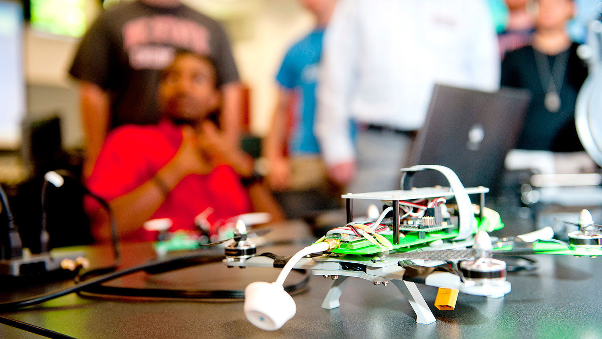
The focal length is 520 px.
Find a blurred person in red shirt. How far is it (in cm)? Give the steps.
Position in the image: (172, 160)
Opposite edges: (123, 237), (215, 72)
Size in pixels = sqrt((215 - 123)^2 + (237 - 72)^2) = 189 px
Actual size: about 68.5 cm
Distance from the camera = focal length * actual size / size in pixels = 520 * 68.5 / 189 = 188.5 cm
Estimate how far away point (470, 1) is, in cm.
176.4
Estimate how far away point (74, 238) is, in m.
1.739
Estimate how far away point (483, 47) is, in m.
1.675
